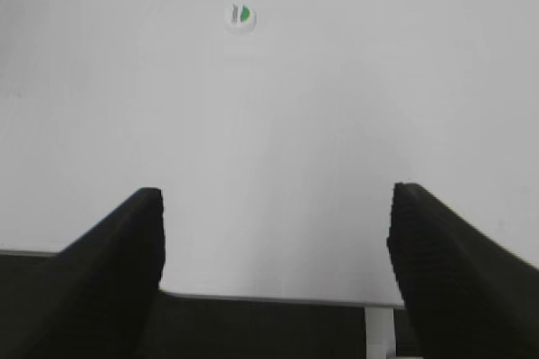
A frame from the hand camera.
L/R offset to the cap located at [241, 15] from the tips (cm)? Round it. The left-right offset of the cap located at [241, 15] with respect to the end effector is 3 cm to the left.
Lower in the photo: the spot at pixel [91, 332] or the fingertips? In the photo, the spot at pixel [91, 332] appears lower than the fingertips.
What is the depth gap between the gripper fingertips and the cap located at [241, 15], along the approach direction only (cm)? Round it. The fingertips would come level with the cap located at [241, 15] after a forward move of 33 cm.
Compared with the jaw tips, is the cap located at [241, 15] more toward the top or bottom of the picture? The cap located at [241, 15] is nearer the top of the picture than the jaw tips.
